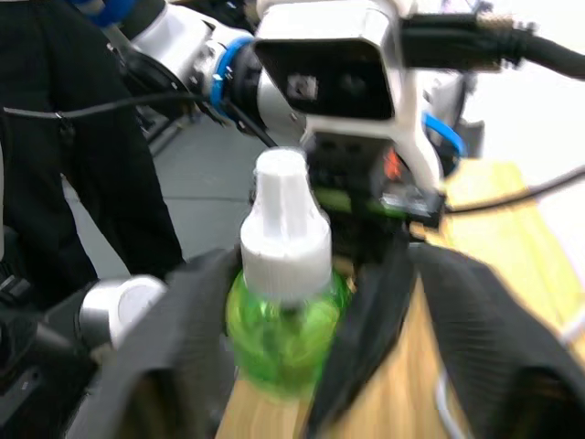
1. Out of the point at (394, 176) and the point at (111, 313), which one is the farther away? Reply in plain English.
The point at (111, 313) is more distant.
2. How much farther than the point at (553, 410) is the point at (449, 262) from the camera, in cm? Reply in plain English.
Roughly 2.6 centimetres.
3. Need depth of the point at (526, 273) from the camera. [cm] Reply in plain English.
33.9 centimetres from the camera.
